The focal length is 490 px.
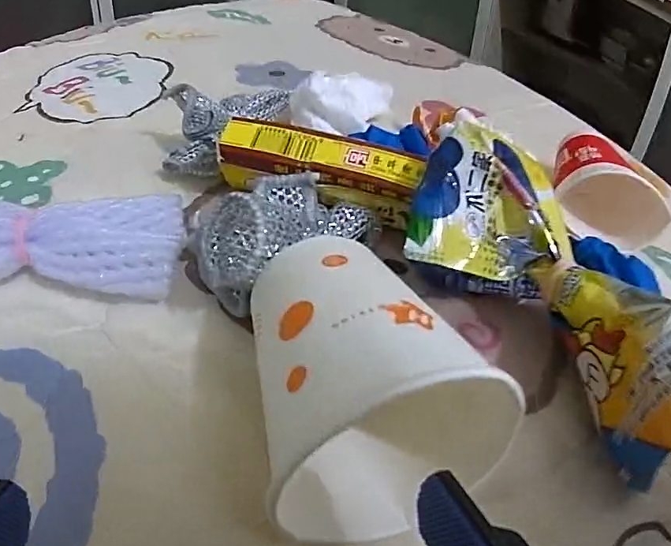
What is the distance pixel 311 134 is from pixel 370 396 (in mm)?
169

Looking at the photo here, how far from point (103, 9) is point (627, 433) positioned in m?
1.437

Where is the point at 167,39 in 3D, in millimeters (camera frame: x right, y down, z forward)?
(-183, -289, 512)

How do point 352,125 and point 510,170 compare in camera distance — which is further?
point 352,125

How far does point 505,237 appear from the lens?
0.673ft

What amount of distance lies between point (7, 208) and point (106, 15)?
1239 millimetres

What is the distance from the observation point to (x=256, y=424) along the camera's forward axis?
6.65 inches

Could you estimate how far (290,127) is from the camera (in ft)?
0.795

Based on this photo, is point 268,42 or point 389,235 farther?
point 268,42

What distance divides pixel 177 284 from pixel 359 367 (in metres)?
0.132

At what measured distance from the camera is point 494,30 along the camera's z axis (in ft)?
4.304

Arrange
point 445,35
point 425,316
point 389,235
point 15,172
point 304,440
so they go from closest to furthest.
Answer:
point 304,440 → point 425,316 → point 389,235 → point 15,172 → point 445,35

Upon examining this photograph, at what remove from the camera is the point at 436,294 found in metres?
0.233

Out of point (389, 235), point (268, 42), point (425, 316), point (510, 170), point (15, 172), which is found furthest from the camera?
point (268, 42)

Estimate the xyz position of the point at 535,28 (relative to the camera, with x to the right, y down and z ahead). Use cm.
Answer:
(70.9, -82.3, 138.7)

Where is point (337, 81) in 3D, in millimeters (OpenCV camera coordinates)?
(8, -145, 350)

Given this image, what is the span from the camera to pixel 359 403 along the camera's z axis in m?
0.102

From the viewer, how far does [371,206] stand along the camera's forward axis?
0.774 feet

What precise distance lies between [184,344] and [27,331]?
7.3 cm

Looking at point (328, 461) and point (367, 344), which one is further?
point (328, 461)

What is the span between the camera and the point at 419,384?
10.2 cm

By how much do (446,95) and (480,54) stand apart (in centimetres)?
107.3

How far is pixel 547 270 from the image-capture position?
20.3 centimetres
